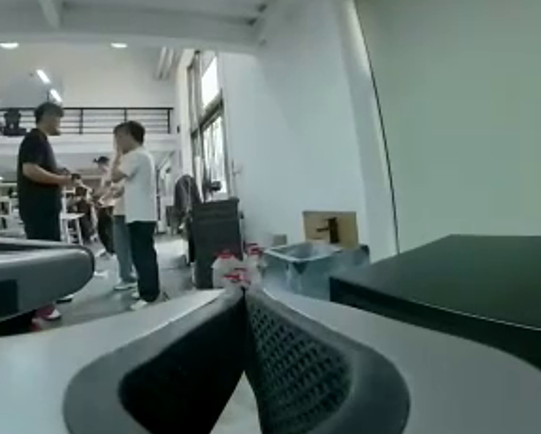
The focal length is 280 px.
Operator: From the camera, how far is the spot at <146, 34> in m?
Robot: 1.98
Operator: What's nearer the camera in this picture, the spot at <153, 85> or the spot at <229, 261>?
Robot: spot at <229, 261>
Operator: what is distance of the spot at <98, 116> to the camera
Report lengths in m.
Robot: 4.54
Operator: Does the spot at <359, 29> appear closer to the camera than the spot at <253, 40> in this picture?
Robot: yep
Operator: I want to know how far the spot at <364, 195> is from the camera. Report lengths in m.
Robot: 1.73
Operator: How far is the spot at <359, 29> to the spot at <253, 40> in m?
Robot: 1.23
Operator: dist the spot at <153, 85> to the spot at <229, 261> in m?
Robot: 4.46
